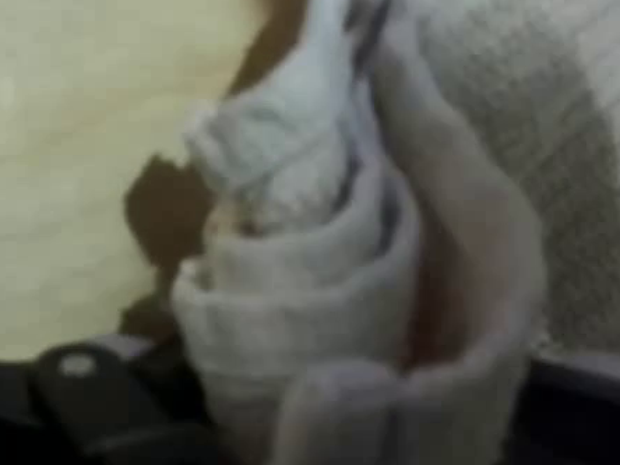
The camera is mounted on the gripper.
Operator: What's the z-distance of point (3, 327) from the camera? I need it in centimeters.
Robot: That's 13.9 centimeters.
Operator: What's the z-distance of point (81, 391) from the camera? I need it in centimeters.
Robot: That's 11.5 centimeters.
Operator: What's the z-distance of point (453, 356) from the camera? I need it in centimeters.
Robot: That's 13.8 centimeters.
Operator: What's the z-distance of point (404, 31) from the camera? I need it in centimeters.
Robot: That's 16.4 centimeters.
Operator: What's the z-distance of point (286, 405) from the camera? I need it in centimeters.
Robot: That's 11.9 centimeters.
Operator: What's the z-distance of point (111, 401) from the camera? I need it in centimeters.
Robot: That's 11.3 centimeters.
